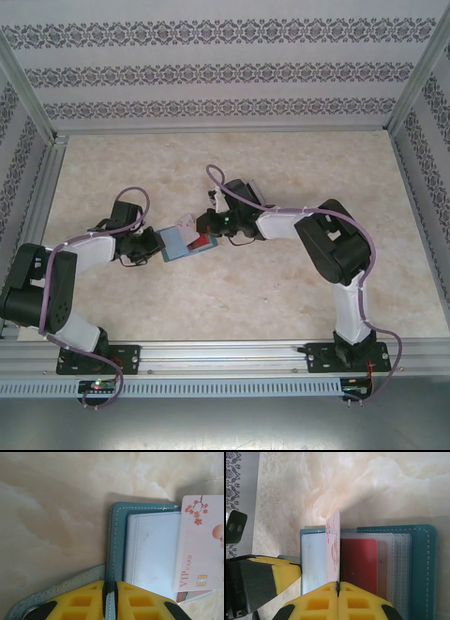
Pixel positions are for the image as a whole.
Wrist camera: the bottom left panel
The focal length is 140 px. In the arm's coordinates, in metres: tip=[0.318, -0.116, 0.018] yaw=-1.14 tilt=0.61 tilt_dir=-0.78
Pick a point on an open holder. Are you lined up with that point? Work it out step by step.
Open holder: pixel (117, 539)
Where the gripper would land if lowered straight down: (110, 587)
Gap right in the picture ≈ 0.003 m
Gap up in the picture ≈ 0.034 m
Picture right, in the arm's axes = (cos(yaw), sin(yaw)) = (cos(-1.14), sin(-1.14)) = (0.418, -0.909)
Picture up, in the arm's axes = (-sin(yaw), cos(yaw)) = (0.909, 0.418)
Move = gap right × picture right + gap up × picture up = 0.003 × (0.418, -0.909) + 0.034 × (0.909, 0.418) = (0.032, 0.011) m
Goal = tip + move = (0.318, -0.116) + (0.032, 0.011) = (0.350, -0.105) m
Distance to move = √(0.032² + 0.011²) = 0.034 m
Lined up (within 0.02 m)? 0.034 ≥ 0.02, so no
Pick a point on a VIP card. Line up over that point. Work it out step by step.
VIP card: pixel (199, 546)
Where the gripper would land if lowered straight down: (110, 587)
Gap right in the picture ≈ 0.077 m
Gap up in the picture ≈ 0.021 m
Picture right, in the arm's axes = (cos(yaw), sin(yaw)) = (cos(-1.14), sin(-1.14)) = (0.418, -0.909)
Picture up, in the arm's axes = (-sin(yaw), cos(yaw)) = (0.909, 0.418)
Move = gap right × picture right + gap up × picture up = 0.077 × (0.418, -0.909) + 0.021 × (0.909, 0.418) = (0.051, -0.061) m
Goal = tip + move = (0.318, -0.116) + (0.051, -0.061) = (0.369, -0.177) m
Distance to move = √(0.051² + (-0.061)²) = 0.080 m
Lined up already (within 0.02 m)? 0.080 ≥ 0.02, so no
